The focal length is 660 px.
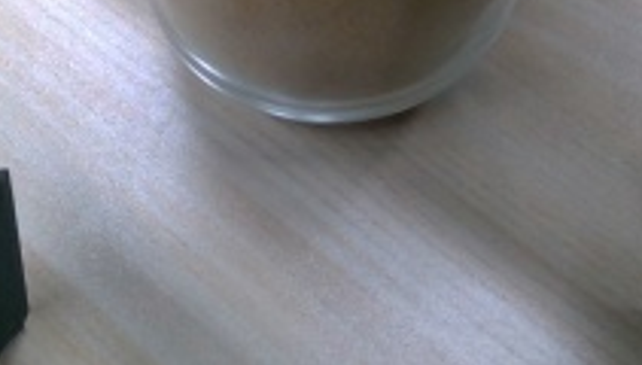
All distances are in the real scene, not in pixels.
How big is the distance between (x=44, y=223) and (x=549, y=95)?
0.111 metres

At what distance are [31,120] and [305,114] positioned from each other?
59 millimetres

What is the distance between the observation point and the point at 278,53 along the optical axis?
11.8 cm

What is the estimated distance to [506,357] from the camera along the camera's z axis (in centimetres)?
12.5

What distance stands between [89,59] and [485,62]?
90 millimetres

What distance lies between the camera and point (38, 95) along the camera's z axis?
0.140 meters

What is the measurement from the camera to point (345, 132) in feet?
0.466

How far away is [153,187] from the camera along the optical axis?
0.133 meters

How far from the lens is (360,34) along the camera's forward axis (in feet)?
0.367

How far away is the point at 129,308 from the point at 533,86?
9.9cm

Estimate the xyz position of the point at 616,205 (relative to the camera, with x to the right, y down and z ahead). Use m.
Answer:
(0.060, 0.005, 0.139)

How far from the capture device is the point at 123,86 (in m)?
0.143

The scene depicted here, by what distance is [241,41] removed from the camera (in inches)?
4.64

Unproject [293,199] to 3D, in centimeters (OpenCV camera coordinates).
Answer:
(-0.6, 0.3, 13.5)

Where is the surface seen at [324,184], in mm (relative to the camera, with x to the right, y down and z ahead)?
(0, 0, 136)

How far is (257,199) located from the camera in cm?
13.4

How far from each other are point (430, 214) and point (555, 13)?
6.3 cm
